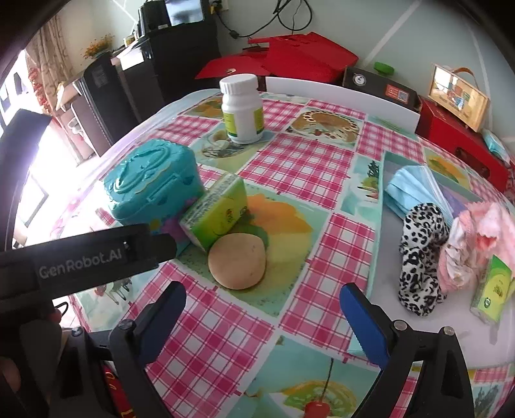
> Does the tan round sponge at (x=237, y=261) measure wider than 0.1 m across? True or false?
False.
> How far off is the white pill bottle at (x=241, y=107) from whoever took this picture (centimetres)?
22.9 cm.
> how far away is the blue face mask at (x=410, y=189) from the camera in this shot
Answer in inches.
6.2 in.
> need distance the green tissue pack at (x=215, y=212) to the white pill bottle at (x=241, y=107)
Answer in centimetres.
16.6 cm.
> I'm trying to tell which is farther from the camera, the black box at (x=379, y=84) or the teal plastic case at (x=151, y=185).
The black box.
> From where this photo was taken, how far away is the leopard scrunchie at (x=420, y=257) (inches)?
4.7 in.
